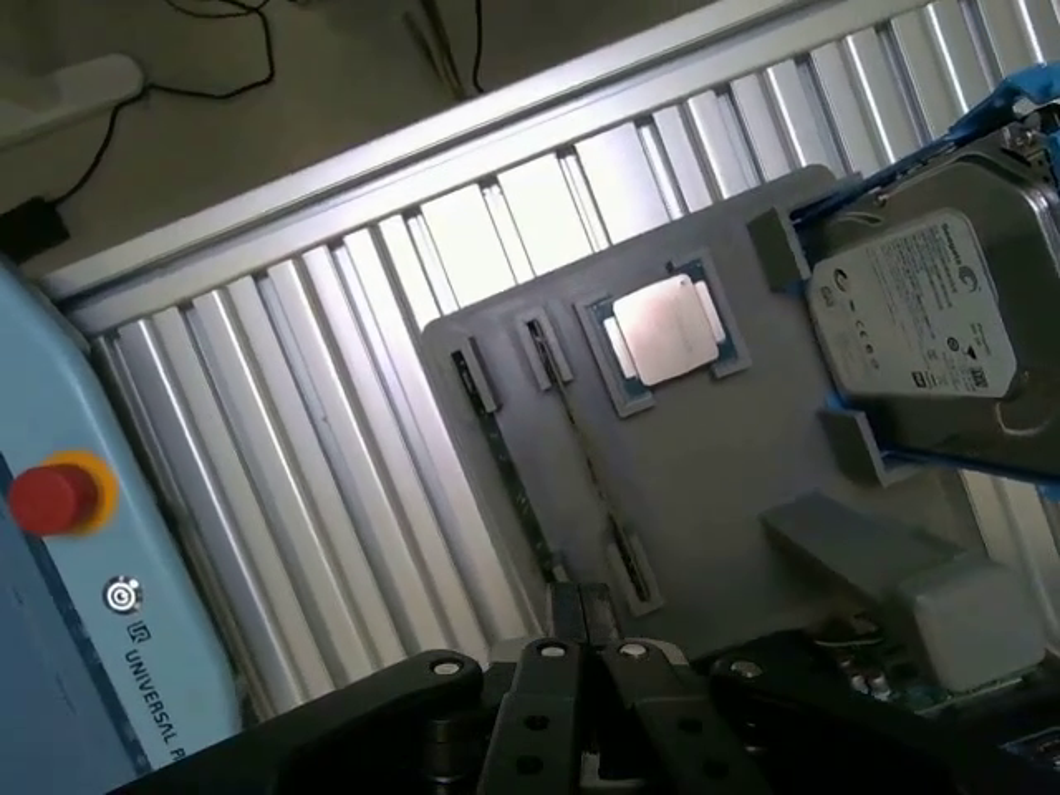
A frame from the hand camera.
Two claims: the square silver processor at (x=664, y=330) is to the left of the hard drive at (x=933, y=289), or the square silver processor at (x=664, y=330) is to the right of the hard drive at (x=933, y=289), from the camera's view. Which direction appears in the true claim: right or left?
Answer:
Left
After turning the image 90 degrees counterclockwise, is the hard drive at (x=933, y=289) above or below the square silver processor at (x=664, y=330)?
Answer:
Above
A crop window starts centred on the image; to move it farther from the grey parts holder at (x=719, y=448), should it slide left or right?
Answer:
Left
